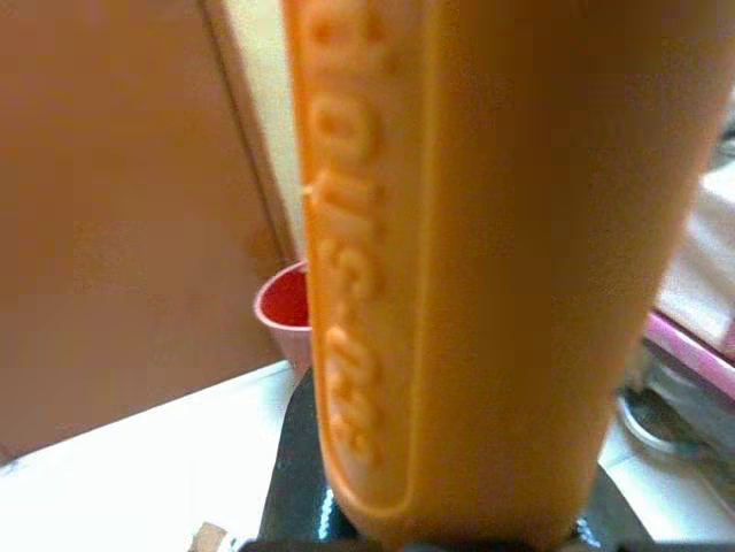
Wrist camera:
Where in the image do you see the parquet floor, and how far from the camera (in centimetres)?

I can't see the parquet floor here.

Measure how far the spot at 193,461 and the spot at 343,161 are from each other. In centimetres, please.

113.1 centimeters

